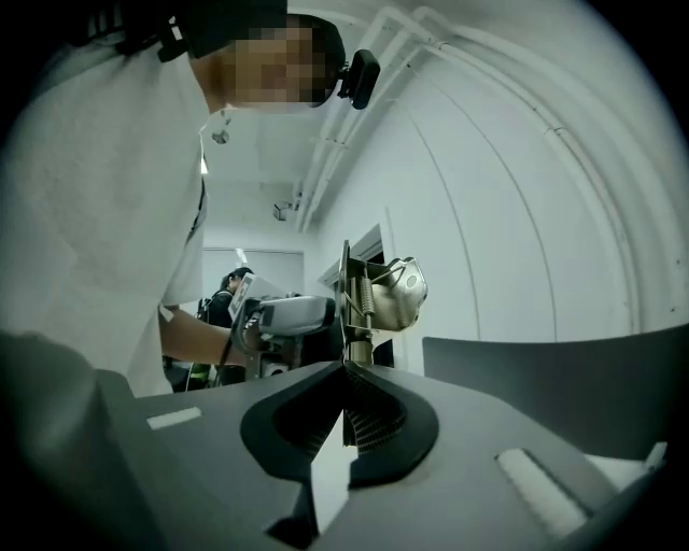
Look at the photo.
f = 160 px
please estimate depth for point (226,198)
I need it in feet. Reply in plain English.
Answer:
The distance from the camera to point (226,198) is 8.1 ft.
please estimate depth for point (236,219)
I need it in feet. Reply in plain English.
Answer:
The distance from the camera to point (236,219) is 8.3 ft.
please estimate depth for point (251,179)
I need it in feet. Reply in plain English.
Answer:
The distance from the camera to point (251,179) is 7.7 ft.
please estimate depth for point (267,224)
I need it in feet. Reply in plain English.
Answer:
The distance from the camera to point (267,224) is 9.0 ft.
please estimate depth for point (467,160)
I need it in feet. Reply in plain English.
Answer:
The distance from the camera to point (467,160) is 1.8 ft.
